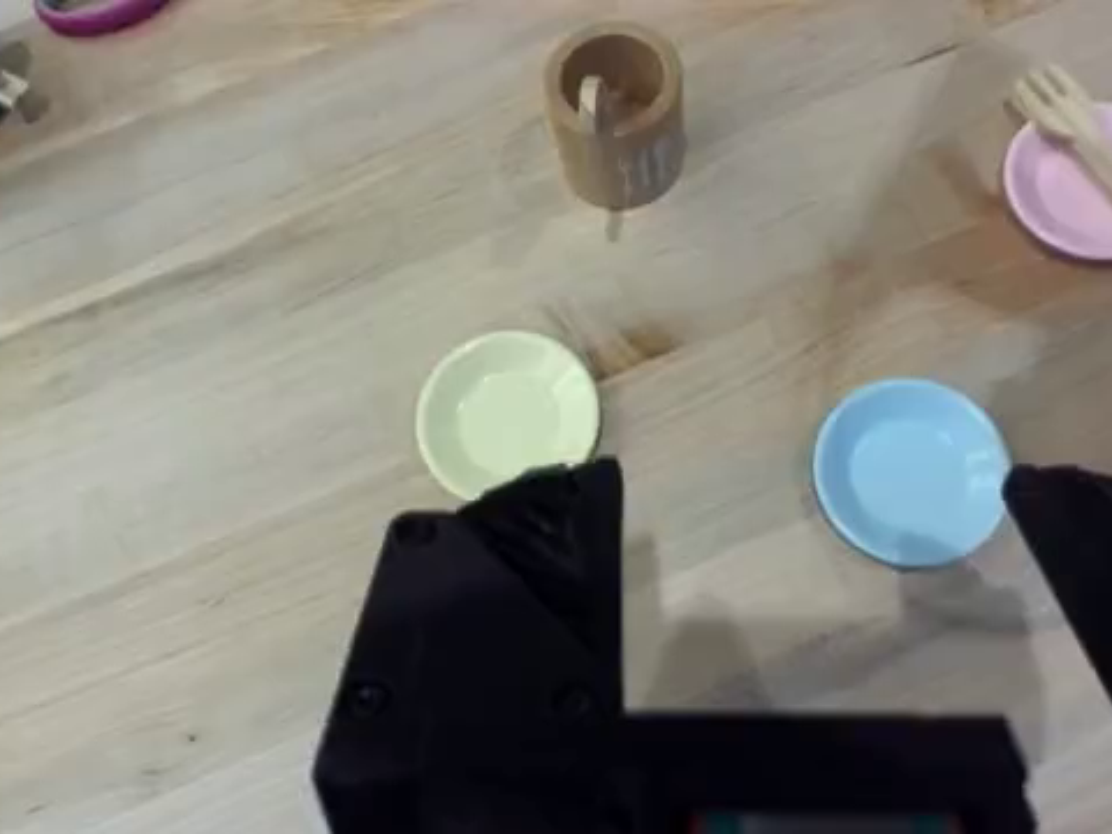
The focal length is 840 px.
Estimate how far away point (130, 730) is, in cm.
34.8
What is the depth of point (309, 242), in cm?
40.6
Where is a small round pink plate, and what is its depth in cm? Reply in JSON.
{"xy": [1062, 205], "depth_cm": 38.1}
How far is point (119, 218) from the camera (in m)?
0.417
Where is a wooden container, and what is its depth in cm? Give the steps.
Location: (619, 147)
Opposite edges: (550, 118), (682, 114)
Size in pixels = sqrt((682 - 550)^2 + (118 - 114)^2) = 132 px
Actual size: about 5.6 cm
Depth = focal length * actual size / size in pixels = 840 * 5.6 / 132 = 35.6 cm
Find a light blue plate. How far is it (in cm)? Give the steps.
Location: (913, 452)
Opposite edges: (911, 381), (911, 566)
Size in pixels = 566 - 381 = 185 px
Actual size: about 7.7 cm
Depth = focal length * actual size / size in pixels = 840 * 7.7 / 185 = 35.0 cm
